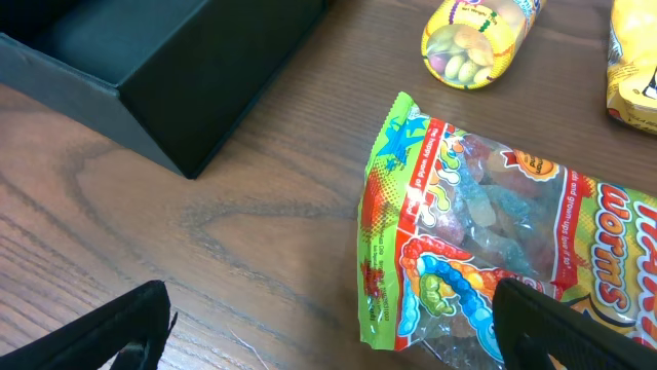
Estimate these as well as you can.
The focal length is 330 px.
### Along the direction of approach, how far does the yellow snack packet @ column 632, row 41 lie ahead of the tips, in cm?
15.7 centimeters

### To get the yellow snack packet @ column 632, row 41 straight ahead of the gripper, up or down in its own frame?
Up

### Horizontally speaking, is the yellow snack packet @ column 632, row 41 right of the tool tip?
Yep

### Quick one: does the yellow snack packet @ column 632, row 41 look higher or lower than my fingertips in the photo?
Higher

